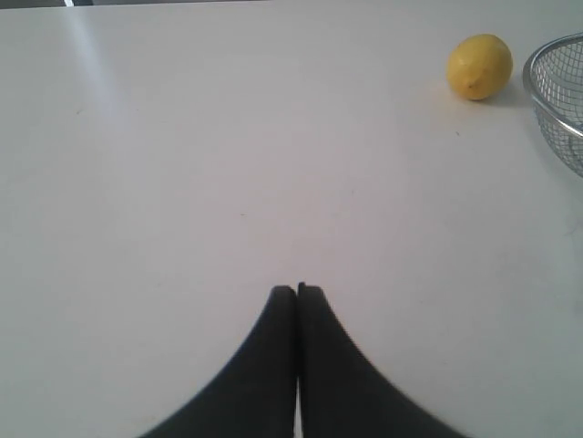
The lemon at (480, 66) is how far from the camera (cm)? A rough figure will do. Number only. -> 37
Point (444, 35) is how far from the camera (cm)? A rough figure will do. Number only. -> 53
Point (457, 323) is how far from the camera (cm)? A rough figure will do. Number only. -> 25
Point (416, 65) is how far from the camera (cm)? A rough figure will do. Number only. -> 48
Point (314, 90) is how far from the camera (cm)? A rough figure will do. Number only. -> 45
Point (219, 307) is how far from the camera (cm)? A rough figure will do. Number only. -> 26
